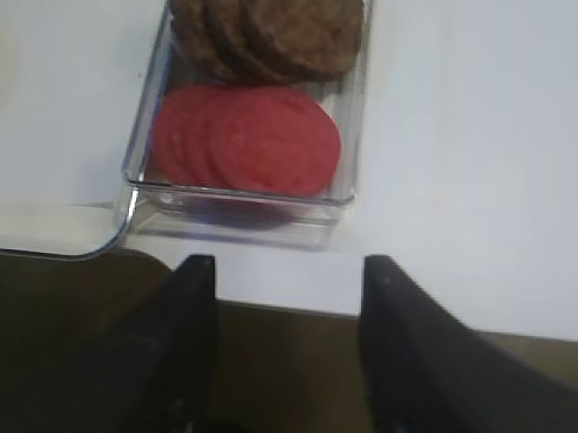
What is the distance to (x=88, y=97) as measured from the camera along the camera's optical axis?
1.260 feet

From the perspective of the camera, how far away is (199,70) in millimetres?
351

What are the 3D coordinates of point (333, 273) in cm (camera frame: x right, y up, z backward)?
(2.6, -3.4, -34.1)

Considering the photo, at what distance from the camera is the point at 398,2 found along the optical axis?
401 mm

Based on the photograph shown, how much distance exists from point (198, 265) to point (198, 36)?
255mm

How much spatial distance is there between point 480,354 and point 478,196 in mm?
290

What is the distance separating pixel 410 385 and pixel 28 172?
343 millimetres

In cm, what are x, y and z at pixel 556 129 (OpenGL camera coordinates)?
(17.1, 5.6, -36.5)

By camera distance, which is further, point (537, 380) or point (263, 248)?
point (263, 248)

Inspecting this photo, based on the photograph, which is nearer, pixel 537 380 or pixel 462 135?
pixel 537 380

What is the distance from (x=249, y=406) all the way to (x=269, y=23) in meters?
0.907

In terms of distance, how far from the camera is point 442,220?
1.144ft

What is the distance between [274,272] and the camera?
1.123 ft

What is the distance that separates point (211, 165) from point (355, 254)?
0.101 m

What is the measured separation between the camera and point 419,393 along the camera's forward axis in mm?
78

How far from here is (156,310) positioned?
0.093 metres

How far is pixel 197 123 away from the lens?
1.115 ft

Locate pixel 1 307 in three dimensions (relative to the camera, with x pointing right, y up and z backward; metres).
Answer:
(-0.577, -0.181, -1.176)

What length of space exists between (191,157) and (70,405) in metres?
0.275

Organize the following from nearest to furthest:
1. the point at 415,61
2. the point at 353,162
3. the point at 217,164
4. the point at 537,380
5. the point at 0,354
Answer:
the point at 537,380 → the point at 217,164 → the point at 353,162 → the point at 415,61 → the point at 0,354

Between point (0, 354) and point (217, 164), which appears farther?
point (0, 354)

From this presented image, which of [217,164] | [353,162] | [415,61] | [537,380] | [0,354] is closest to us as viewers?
[537,380]

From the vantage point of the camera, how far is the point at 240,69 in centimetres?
34.5
